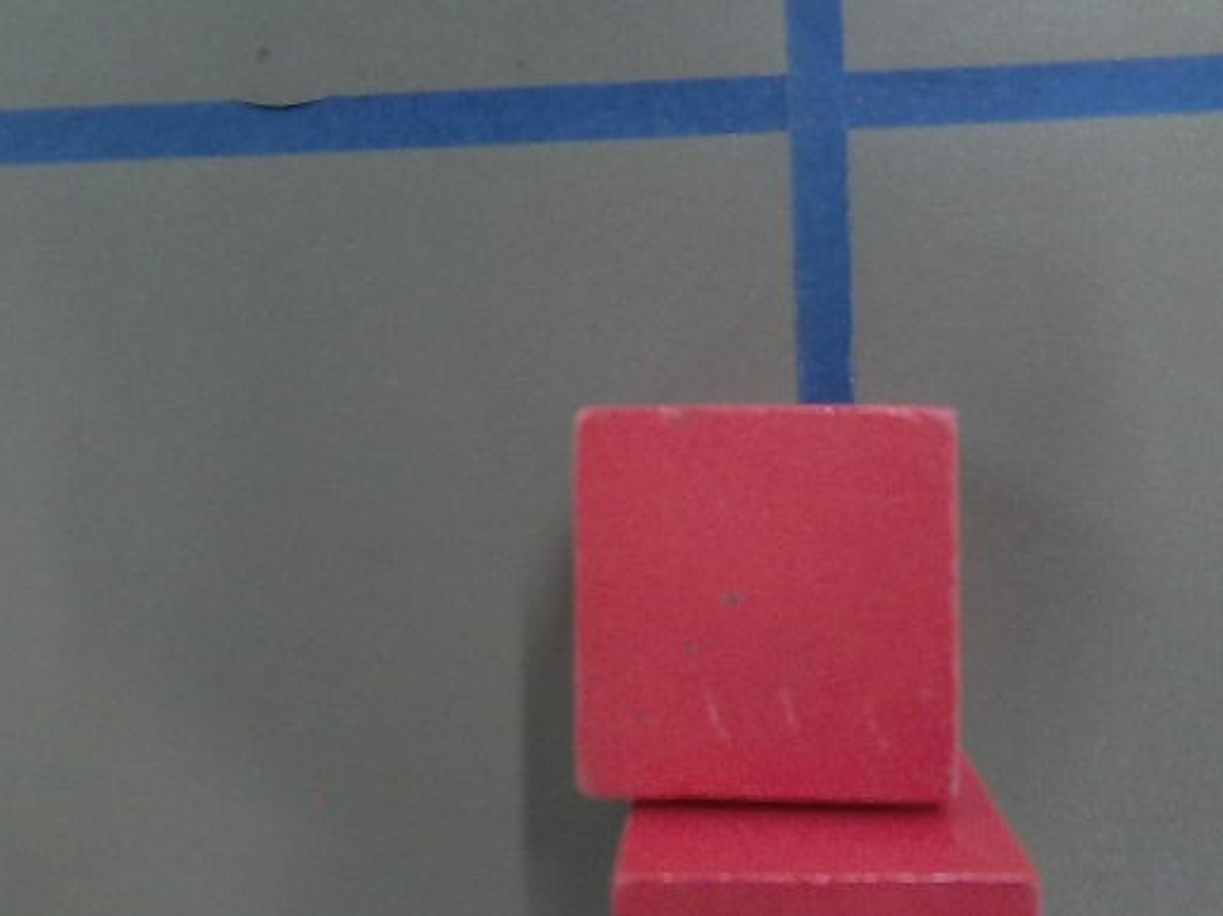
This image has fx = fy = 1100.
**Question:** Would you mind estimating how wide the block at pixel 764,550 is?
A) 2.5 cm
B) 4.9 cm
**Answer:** B)

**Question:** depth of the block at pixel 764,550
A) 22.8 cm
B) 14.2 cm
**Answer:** B)

